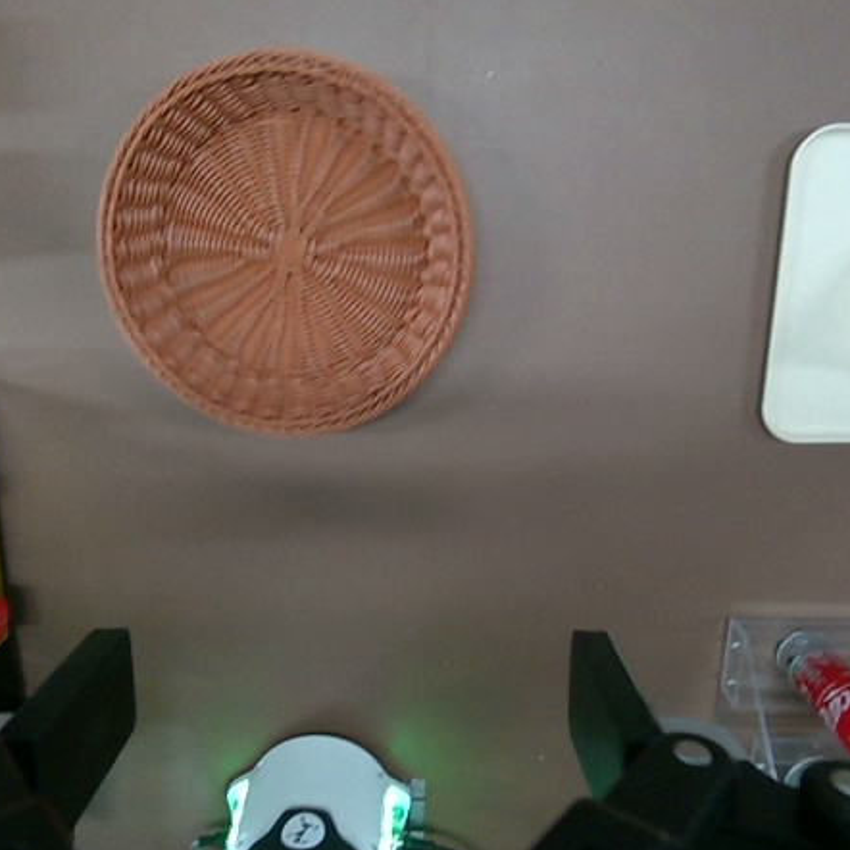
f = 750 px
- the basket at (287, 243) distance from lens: 61.7cm.
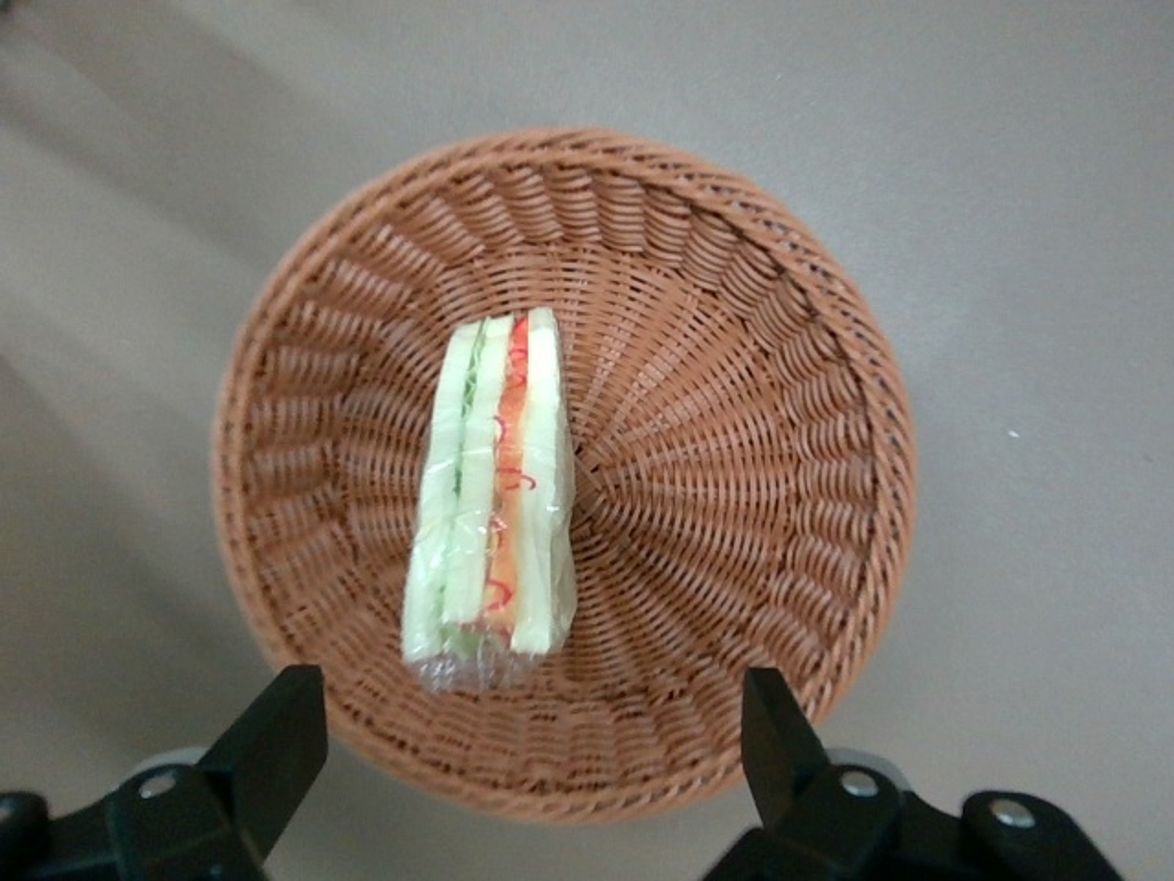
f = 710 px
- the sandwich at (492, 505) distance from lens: 25.2cm.
